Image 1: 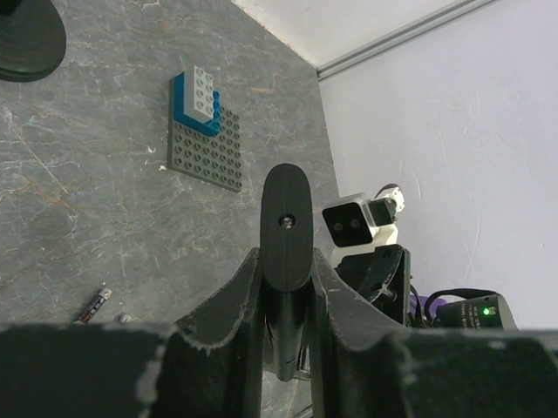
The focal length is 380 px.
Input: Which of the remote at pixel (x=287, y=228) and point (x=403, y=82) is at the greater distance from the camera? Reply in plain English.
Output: Point (x=403, y=82).
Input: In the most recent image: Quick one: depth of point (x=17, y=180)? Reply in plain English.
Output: 0.325 meters from the camera.
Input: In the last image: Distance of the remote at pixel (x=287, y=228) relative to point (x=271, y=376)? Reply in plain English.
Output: Looks like 0.487 meters.
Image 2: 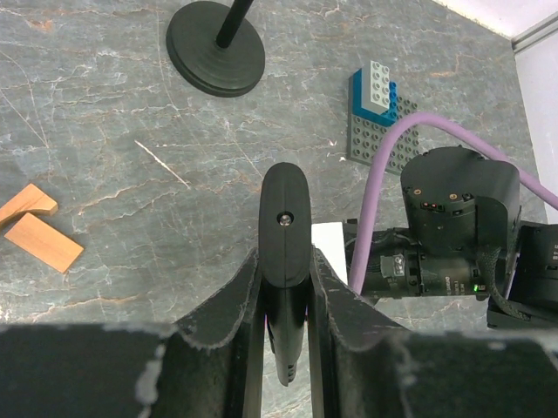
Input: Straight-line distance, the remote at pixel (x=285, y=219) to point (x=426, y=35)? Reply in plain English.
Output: My estimate is 0.681 meters.
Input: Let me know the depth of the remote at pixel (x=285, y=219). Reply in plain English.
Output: Roughly 0.106 meters.
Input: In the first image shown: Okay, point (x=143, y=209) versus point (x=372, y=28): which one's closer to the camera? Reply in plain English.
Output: Point (x=143, y=209), I think.
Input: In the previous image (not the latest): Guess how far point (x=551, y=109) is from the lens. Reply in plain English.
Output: 0.703 meters, roughly.
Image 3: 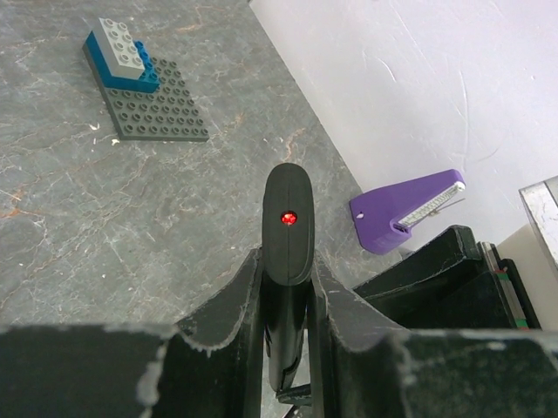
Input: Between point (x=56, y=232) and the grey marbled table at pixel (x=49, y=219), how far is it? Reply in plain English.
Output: About 0.014 meters.
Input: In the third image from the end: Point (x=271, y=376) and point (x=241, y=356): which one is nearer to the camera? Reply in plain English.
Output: Point (x=241, y=356) is in front.
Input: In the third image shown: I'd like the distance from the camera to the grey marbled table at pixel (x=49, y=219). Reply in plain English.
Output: Roughly 0.329 meters from the viewpoint.
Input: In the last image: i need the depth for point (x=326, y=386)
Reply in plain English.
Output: Its depth is about 0.072 meters.
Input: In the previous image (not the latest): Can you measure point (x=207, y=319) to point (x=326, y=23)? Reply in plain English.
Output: Close to 0.550 meters.
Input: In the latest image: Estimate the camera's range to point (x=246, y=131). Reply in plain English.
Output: Roughly 0.602 meters from the viewpoint.
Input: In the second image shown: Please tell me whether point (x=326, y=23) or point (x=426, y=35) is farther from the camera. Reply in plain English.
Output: It's point (x=426, y=35).
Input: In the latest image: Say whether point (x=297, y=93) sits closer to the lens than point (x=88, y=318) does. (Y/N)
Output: N
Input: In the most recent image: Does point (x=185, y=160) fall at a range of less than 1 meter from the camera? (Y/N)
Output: Y
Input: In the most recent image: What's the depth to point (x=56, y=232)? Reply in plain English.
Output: Somewhere near 0.328 meters.
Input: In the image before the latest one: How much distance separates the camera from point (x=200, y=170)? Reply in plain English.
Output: Approximately 0.399 meters.
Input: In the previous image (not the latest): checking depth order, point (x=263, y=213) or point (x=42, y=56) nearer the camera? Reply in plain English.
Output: Point (x=263, y=213) sits closer.
